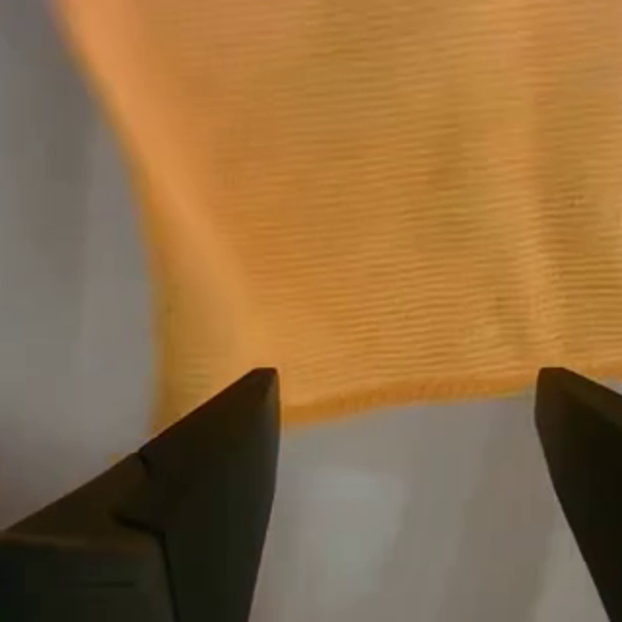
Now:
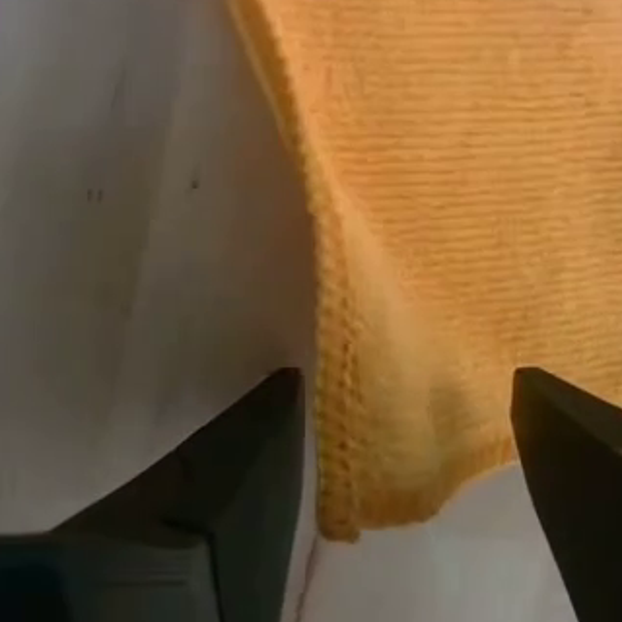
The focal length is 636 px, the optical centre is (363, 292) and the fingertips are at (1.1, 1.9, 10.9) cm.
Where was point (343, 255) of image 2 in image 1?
[181, 263]
